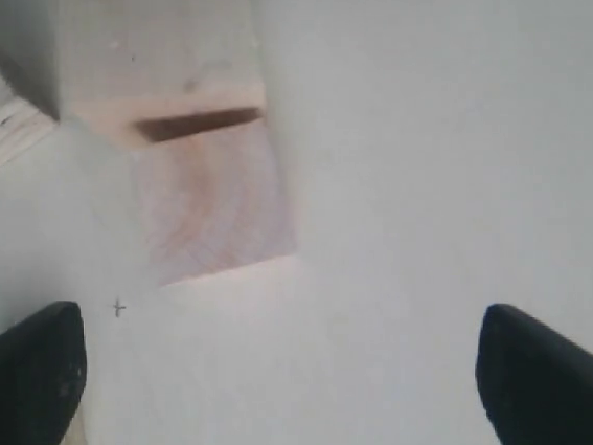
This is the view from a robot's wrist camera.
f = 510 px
- Euclidean distance the second-largest cube at pixel (x=214, y=201) to point (x=408, y=257): 114 mm.
- farther one between the second-largest cube at pixel (x=214, y=201) and point (x=408, y=257): Point (x=408, y=257).
- point (x=129, y=128) ↔ point (x=163, y=248) distance: 58 mm.
- lens-to-point (x=163, y=248) distance: 216 mm.
